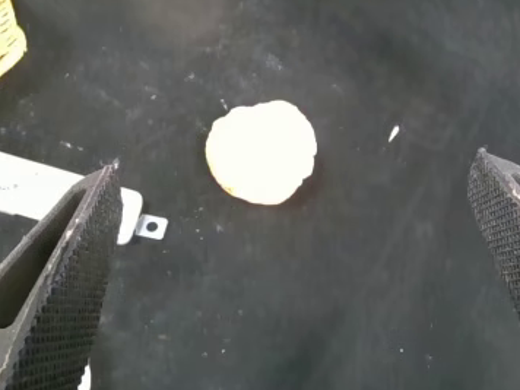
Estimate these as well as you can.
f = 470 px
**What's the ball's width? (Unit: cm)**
8

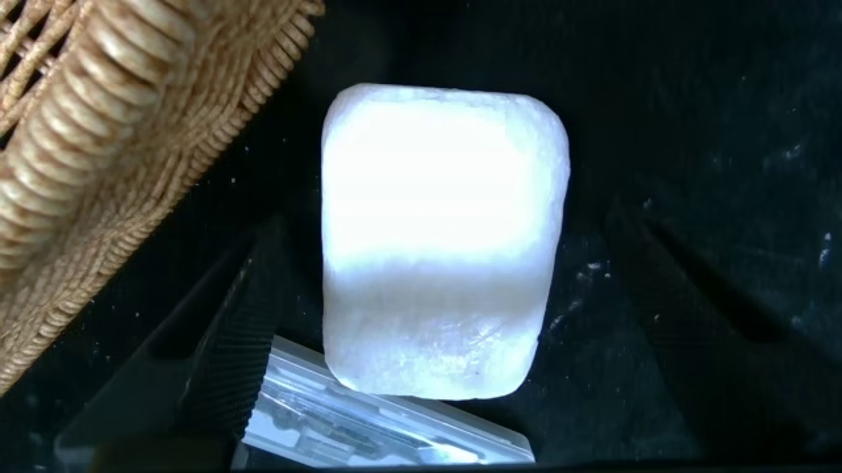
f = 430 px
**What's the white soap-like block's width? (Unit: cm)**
6

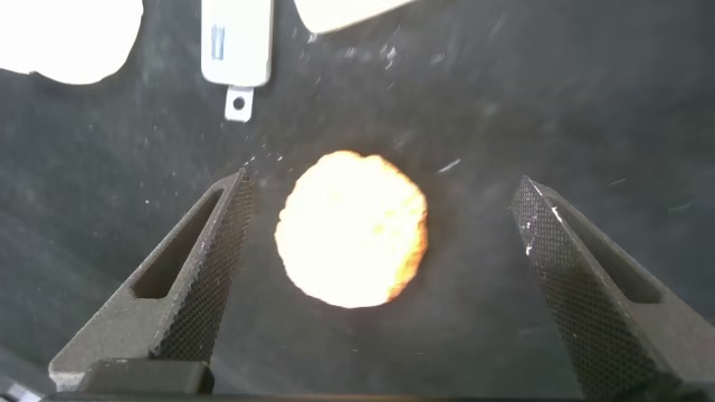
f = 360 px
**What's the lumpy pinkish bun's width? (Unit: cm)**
8

